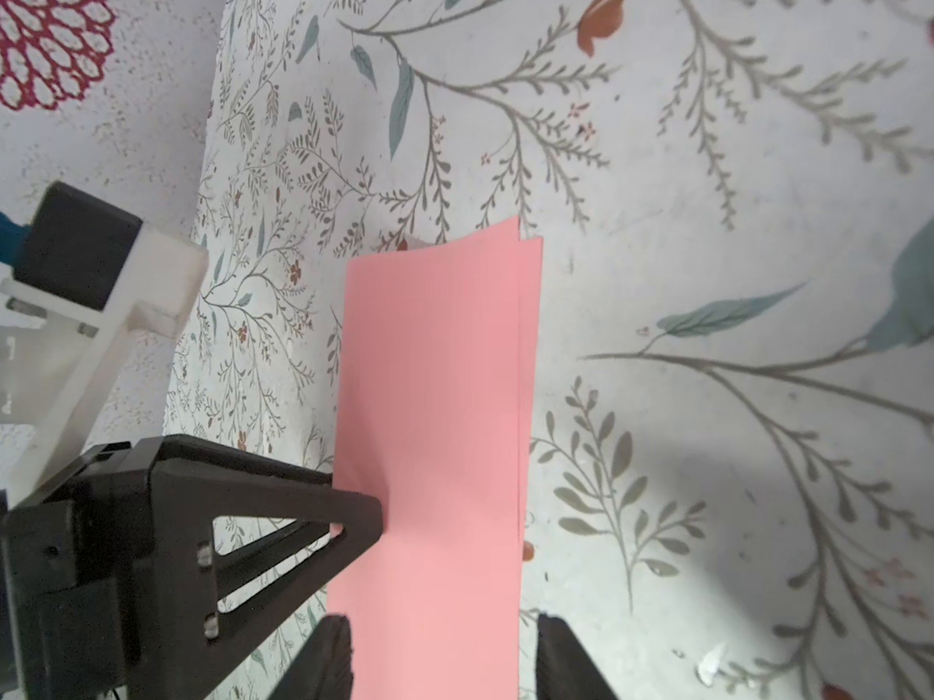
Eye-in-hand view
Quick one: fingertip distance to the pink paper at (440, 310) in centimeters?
11.1
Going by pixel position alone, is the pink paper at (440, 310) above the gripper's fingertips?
yes
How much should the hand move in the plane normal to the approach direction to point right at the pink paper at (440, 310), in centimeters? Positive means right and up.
(0.1, 2.7)
